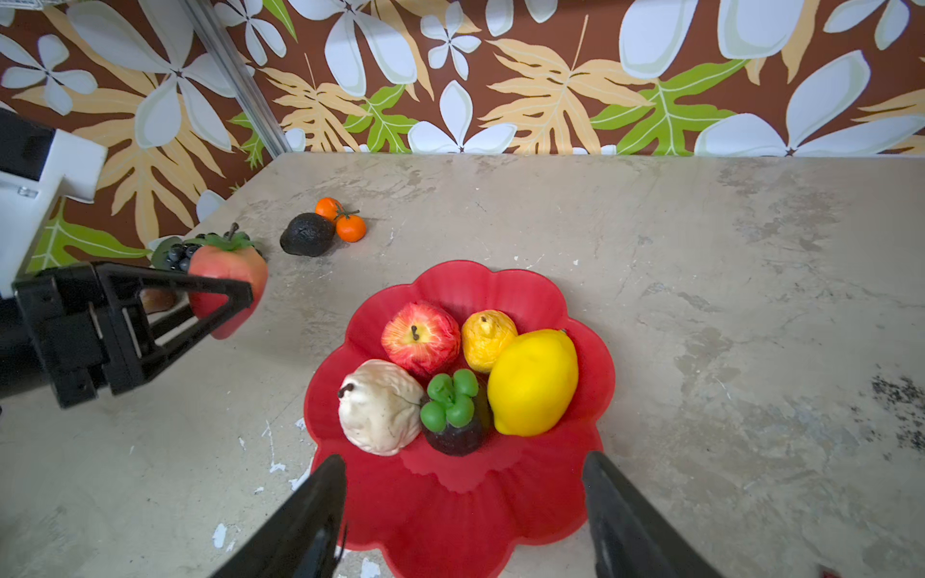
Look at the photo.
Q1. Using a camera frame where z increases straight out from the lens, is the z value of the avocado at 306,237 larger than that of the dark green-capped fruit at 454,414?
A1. Yes

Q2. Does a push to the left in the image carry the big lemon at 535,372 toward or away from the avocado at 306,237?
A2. Toward

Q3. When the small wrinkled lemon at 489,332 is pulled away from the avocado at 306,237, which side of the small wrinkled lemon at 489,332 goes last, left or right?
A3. Left

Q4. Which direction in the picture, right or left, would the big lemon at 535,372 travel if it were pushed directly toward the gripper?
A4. Left

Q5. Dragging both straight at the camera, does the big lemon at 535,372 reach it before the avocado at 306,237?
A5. Yes

